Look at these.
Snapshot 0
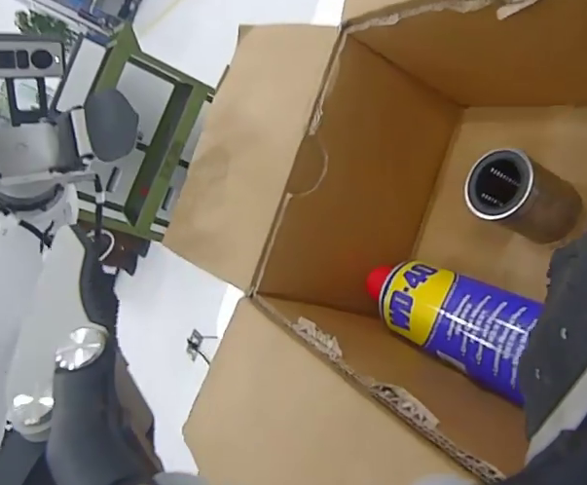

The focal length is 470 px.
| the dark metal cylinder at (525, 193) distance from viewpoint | 11.3 inches. |
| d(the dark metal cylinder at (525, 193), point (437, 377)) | 5.2 inches. |
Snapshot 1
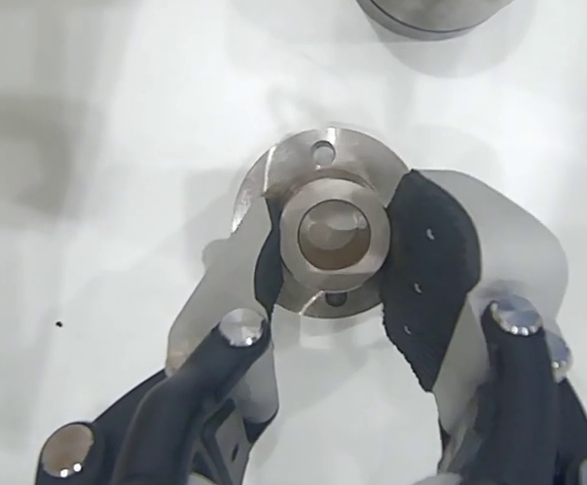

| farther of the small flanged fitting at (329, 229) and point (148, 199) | Point (148, 199). |
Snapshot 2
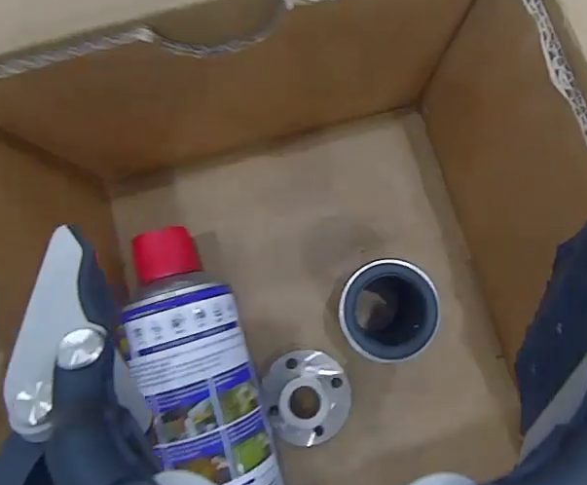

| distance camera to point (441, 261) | 11.8 inches. |
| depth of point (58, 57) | 6.6 inches. |
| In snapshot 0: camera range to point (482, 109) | 16.2 inches. |
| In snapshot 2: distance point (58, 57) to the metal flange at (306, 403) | 8.9 inches. |
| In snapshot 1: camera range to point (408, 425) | 6.0 inches. |
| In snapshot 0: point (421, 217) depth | 17.4 inches. |
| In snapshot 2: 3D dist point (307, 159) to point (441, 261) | 4.4 inches. |
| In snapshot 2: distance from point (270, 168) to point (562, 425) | 10.1 inches. |
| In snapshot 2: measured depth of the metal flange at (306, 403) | 11.5 inches. |
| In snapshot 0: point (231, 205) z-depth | 16.1 inches. |
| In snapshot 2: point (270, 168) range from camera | 12.1 inches. |
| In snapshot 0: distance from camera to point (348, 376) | 10.5 inches. |
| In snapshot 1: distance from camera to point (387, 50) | 5.1 inches. |
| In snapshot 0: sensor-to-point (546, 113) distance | 14.0 inches. |
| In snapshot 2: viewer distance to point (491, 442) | 11.4 inches. |
